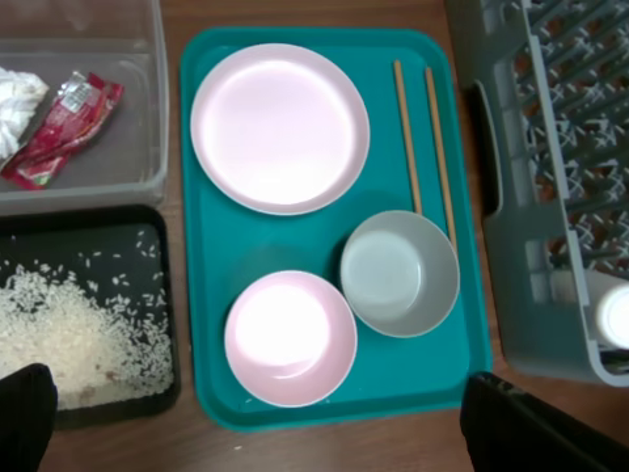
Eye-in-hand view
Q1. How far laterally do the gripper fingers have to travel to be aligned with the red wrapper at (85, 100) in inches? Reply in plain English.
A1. Roughly 6.9 inches left.

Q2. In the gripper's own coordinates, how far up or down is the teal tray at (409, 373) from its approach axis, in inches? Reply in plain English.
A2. You'd move 9.7 inches down.

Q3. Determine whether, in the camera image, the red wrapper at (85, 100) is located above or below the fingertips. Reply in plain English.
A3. In the camera image, the red wrapper at (85, 100) is above the fingertips.

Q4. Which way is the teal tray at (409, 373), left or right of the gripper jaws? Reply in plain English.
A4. The answer is right.

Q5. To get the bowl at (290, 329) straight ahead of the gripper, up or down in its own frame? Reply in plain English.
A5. Go down.

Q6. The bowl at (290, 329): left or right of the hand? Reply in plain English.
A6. Right, no doubt.

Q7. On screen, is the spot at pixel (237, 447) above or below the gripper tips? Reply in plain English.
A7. In the photo, the spot at pixel (237, 447) is below the gripper tips.

